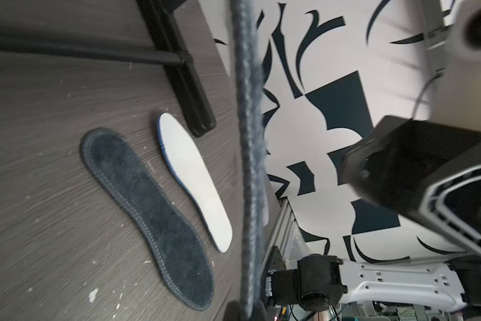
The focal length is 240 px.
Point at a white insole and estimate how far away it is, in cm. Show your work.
Location: (180, 151)
Opposite edges: (161, 115), (229, 246)
Apparent span = √((229 − 161)² + (246 − 115)²) = 148 px
Actual span ≈ 23.0 cm
Depth = focal length × actual span / apparent span = 240 × 23.0 / 148 = 37.3 cm
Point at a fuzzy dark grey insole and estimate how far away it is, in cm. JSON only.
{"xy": [113, 163], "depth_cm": 26.6}
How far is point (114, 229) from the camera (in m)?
0.254
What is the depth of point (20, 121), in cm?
20.5
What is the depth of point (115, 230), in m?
0.255
